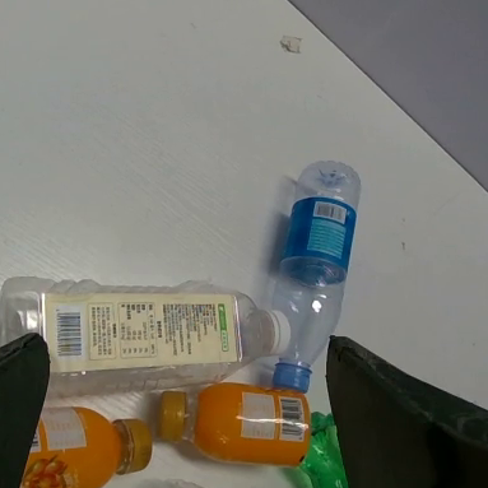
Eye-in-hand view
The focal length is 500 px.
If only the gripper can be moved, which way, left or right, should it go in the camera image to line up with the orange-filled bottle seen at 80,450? Left.
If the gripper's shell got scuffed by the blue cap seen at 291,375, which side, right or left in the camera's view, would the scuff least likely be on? Left.
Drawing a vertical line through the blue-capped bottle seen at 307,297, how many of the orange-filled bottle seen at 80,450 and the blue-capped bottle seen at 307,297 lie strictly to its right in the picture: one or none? None.
